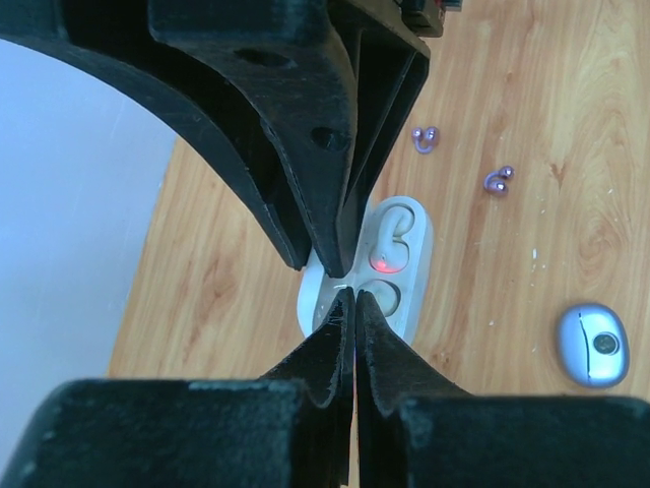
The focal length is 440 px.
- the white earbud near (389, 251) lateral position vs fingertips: 0.5 in to the right
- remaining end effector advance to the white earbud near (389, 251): 0.9 in
